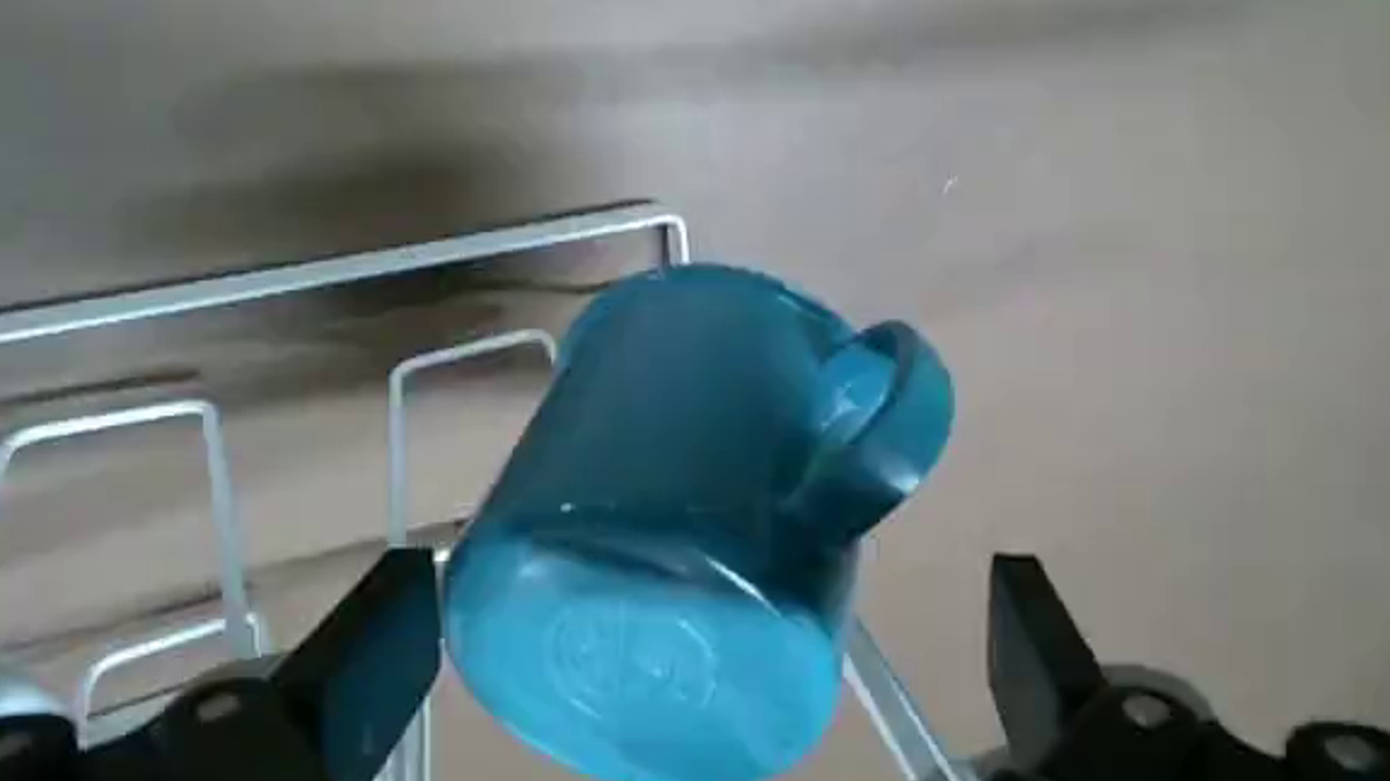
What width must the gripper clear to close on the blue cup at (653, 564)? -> 5.7 cm
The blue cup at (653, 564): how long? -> 9.0 cm
